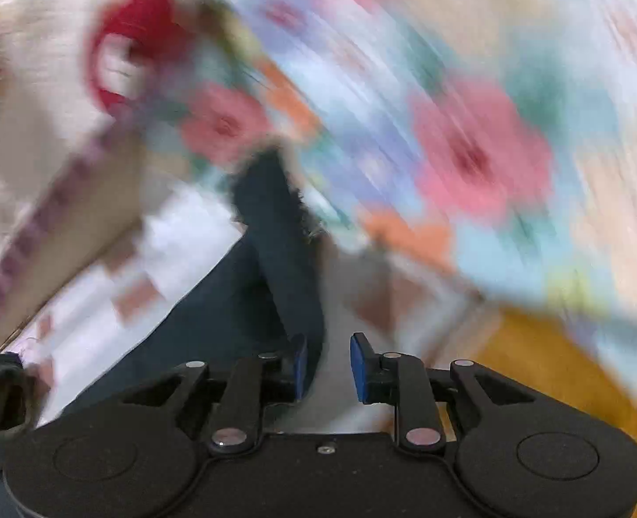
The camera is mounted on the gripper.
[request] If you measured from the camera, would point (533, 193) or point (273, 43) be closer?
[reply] Pretty sure it's point (533, 193).
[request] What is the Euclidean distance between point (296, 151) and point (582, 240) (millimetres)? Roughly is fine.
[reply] roughly 446 millimetres
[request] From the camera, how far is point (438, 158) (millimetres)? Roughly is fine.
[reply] Estimated at 325 millimetres.
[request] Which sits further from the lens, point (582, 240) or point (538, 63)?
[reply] Point (582, 240).
